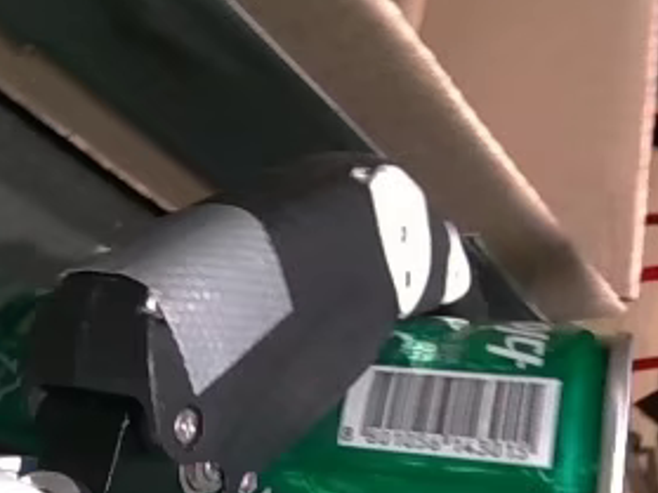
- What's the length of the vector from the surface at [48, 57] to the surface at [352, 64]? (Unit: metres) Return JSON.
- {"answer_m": 0.061}
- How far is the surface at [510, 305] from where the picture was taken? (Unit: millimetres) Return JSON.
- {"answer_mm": 247}
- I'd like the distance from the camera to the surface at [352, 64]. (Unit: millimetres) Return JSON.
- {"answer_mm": 175}
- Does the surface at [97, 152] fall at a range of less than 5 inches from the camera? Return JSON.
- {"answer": false}
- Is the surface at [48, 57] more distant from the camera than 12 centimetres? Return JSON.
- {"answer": true}
